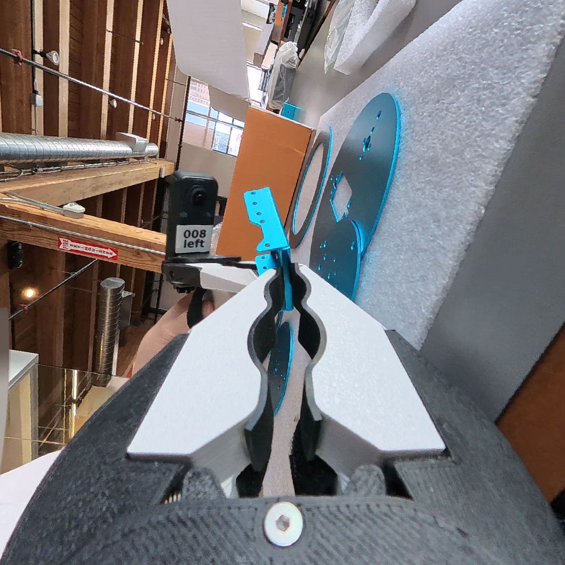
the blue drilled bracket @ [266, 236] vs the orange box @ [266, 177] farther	The orange box
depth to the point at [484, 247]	86 millimeters
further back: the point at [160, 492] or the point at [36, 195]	The point at [36, 195]
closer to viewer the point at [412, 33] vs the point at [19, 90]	The point at [412, 33]
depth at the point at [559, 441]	71 millimeters
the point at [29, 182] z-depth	3428 millimeters
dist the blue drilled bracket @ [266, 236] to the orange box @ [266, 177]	331 millimeters
